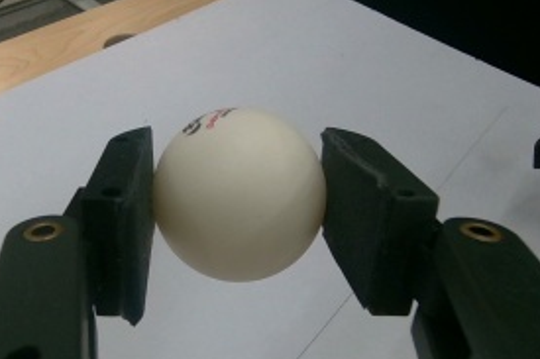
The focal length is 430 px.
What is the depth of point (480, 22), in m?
0.873
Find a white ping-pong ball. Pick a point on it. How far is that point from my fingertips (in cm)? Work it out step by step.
Where the fingertips would meet: pixel (228, 181), depth ≈ 10.8 cm
White ping-pong ball: pixel (240, 179), depth ≈ 9.7 cm
Forward = object depth - fingertip depth = 9.7 - 10.8 = -1.1 cm
Right of the fingertips ≈ 0.2 cm
Down from the fingertips ≈ 0.0 cm
Total distance = √(forward² + right² + down²) = √((-1.1)² + 0.2² + 0.0²) = 1.1 cm
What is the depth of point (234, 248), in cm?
9.9
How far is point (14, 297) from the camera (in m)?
0.062
